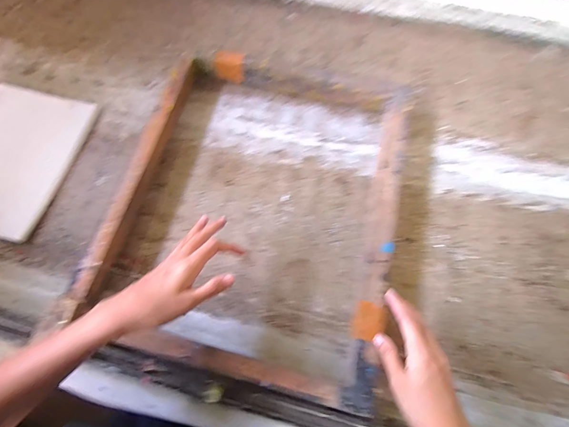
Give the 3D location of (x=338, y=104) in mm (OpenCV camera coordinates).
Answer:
(93, -193, 590)

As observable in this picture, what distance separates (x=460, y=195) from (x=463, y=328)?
0.21 m

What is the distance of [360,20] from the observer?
70.0 cm

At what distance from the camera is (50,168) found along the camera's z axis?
494mm

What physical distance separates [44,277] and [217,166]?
31.2 cm

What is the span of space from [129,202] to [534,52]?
81.6 centimetres

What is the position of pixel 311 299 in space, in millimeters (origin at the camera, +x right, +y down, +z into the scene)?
(37, 126, 451)

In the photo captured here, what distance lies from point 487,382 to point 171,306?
417mm

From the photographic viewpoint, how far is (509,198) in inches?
21.44

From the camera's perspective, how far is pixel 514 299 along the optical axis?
0.48m

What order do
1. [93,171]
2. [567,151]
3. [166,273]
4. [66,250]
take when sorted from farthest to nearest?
[567,151], [93,171], [66,250], [166,273]

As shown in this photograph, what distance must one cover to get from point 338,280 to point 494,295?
0.22 m

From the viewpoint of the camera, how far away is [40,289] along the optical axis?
1.375 ft

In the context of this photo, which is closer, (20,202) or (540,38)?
(20,202)

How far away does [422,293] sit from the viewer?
471 millimetres

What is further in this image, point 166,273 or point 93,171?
point 93,171

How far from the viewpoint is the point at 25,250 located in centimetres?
44.6

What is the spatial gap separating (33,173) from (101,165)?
0.11m

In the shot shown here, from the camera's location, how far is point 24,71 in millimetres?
579

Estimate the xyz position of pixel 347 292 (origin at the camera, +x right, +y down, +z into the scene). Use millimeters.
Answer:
(89, 116, 457)

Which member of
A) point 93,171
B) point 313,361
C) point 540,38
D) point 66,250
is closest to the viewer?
point 313,361

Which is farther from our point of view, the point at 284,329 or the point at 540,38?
the point at 540,38

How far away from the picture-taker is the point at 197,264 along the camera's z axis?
315mm
